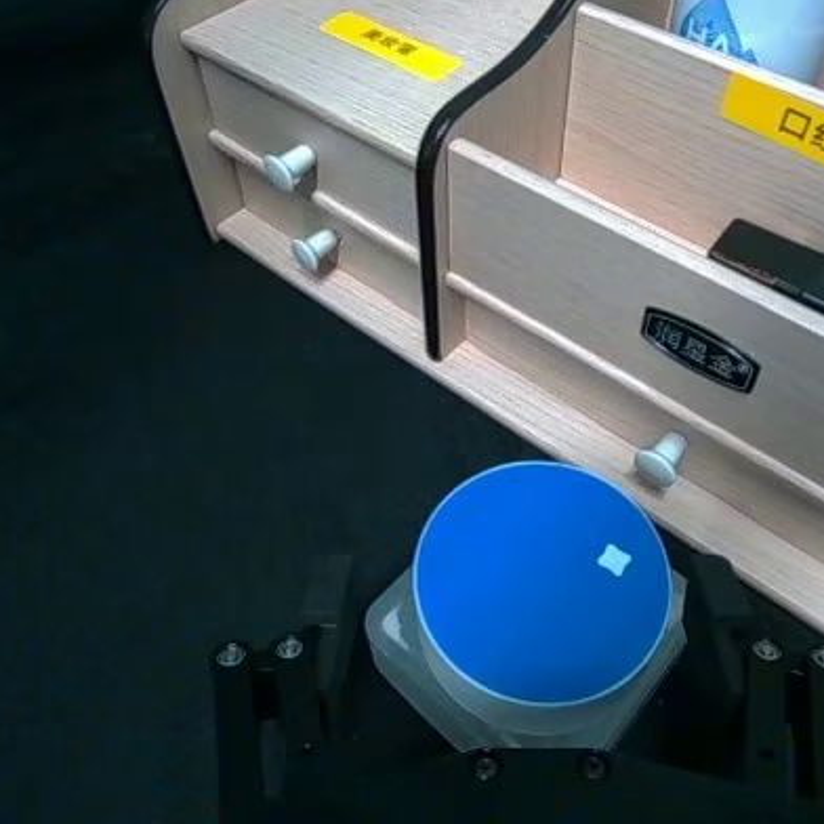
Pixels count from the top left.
Question: How far is the watermelon frost from me, looking through this camera?
A. 0.169 metres B. 0.270 metres C. 0.430 metres
Answer: A

Question: Judging by the image, how wide do you think the watermelon frost is?
A. 0.057 metres B. 0.038 metres
Answer: A

